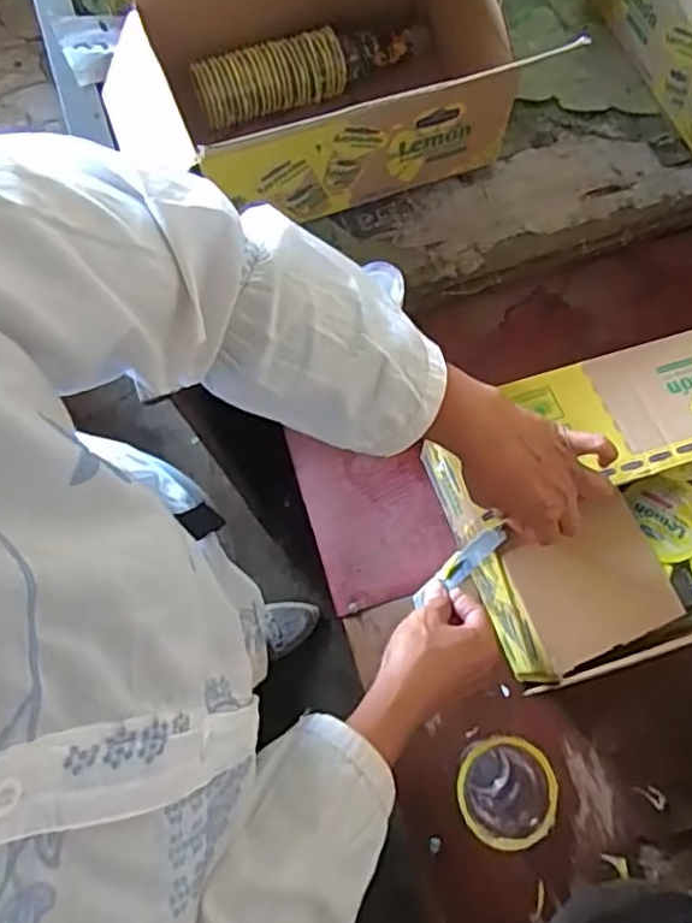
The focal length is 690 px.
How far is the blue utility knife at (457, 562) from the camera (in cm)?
56.1
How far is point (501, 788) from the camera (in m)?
0.54
